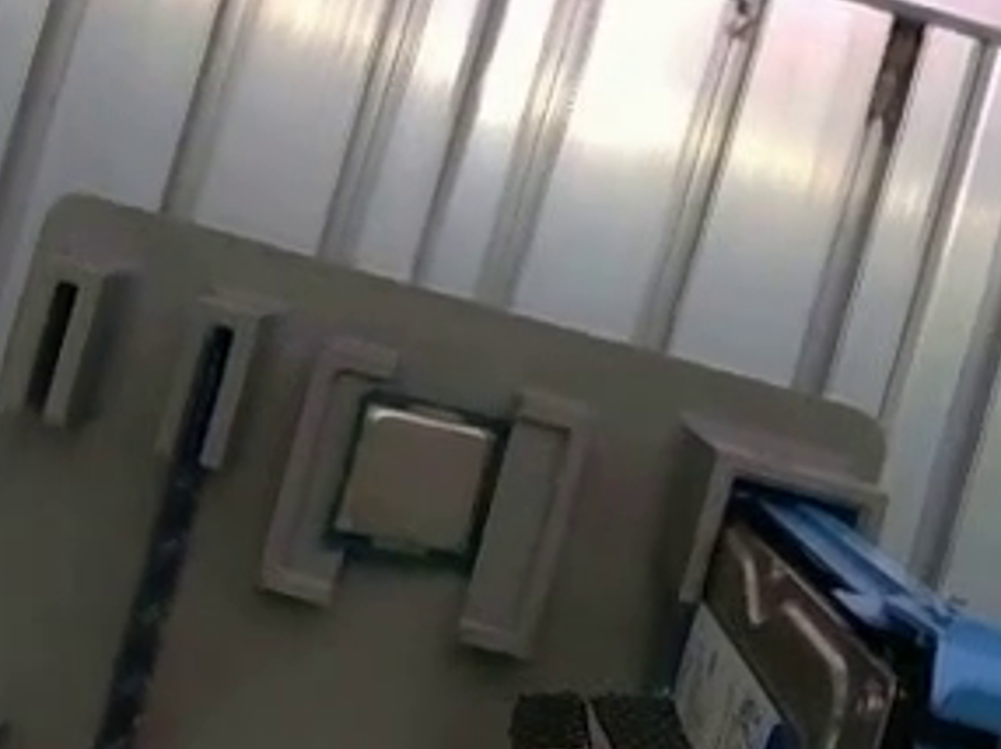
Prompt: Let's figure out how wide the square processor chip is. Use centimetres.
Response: 3.1 cm

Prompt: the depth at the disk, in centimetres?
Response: 21.9 cm

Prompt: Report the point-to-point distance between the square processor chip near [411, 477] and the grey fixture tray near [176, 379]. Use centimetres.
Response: 5.8 cm

